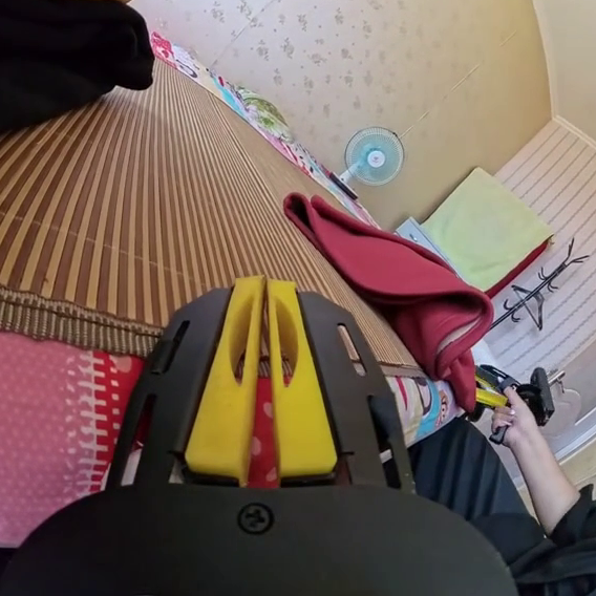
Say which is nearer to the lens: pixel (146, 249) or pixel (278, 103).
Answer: pixel (146, 249)
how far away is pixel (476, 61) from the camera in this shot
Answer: about 165.1 centimetres
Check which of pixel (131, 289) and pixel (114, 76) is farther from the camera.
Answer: pixel (114, 76)
